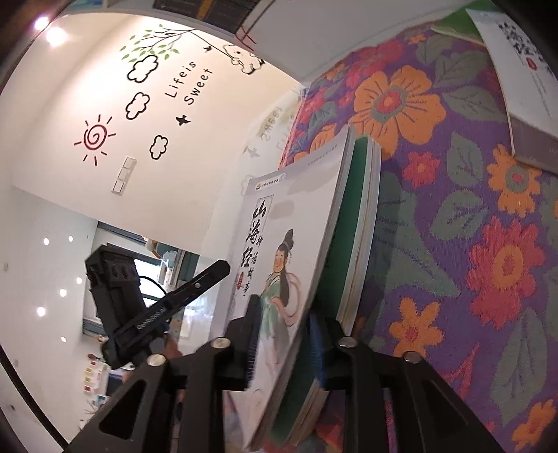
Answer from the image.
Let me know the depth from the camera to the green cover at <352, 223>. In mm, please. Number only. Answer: 123
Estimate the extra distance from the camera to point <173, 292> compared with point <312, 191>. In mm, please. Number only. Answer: 24
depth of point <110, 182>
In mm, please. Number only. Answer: 1006
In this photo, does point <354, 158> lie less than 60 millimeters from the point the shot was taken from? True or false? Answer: false
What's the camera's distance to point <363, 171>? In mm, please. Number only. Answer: 125
